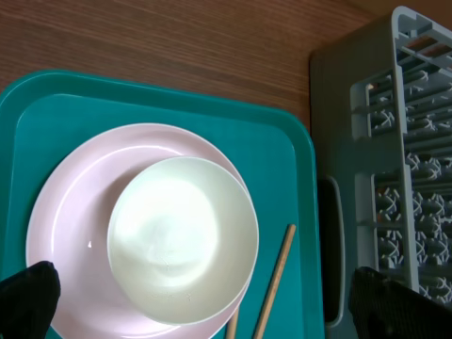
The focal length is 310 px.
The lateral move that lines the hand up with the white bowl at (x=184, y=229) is 18 mm to the left.
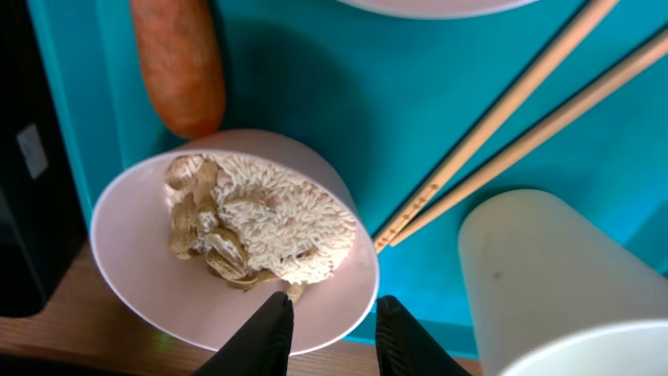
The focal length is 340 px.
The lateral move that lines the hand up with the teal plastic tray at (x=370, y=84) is 15 mm to the right.
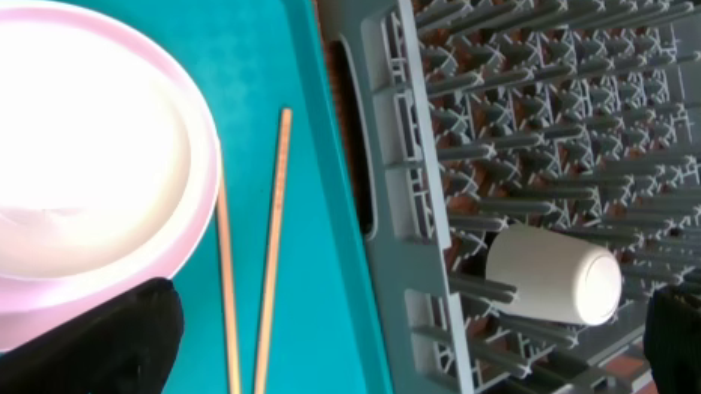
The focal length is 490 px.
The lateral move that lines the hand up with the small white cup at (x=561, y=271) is 107 mm to the right.
